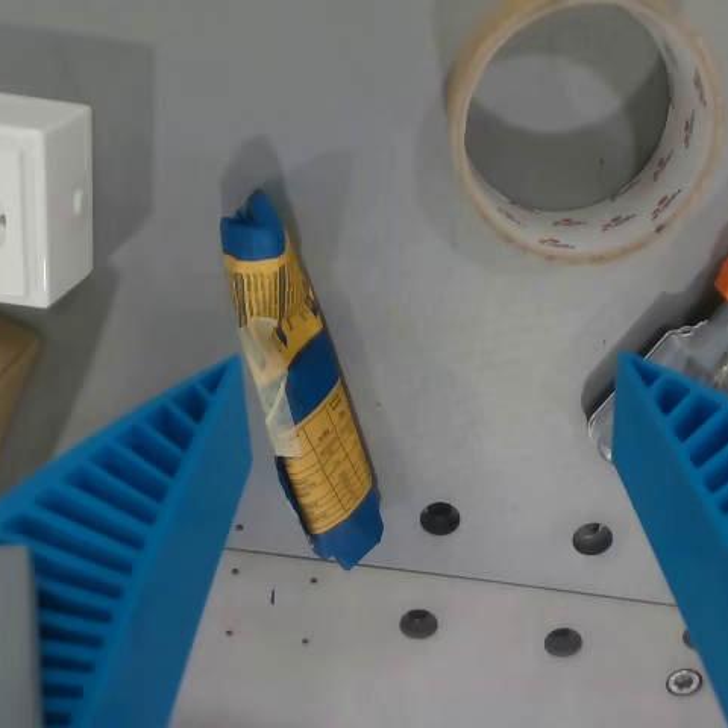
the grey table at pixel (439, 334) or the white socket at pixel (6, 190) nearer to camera The white socket.
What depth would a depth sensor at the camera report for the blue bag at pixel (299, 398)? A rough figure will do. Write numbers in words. Thirty-five centimetres.
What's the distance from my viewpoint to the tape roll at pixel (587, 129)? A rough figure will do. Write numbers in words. Thirty-four centimetres.
